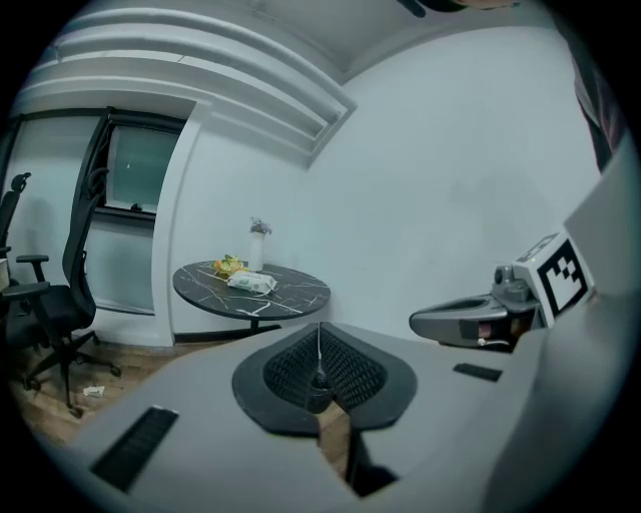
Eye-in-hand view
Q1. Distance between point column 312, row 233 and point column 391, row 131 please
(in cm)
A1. 84.1

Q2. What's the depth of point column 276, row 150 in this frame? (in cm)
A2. 110.2

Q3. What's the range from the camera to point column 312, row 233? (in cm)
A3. 113.1

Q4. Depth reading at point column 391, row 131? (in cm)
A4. 65.9

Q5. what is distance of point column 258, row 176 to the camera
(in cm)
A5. 106.0

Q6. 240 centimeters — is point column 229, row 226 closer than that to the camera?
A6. Yes

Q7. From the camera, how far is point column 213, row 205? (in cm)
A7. 90.3

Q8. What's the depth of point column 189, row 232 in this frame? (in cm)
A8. 82.9

